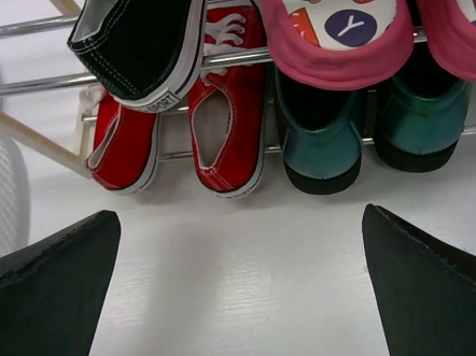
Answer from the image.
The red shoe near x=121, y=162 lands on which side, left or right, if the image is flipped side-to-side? Right.
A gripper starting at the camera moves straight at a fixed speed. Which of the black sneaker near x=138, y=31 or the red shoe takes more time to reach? The red shoe.
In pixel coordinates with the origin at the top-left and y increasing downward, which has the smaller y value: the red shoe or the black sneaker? The black sneaker.
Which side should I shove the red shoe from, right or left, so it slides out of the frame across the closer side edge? Right.
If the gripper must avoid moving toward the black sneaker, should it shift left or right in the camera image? Right.
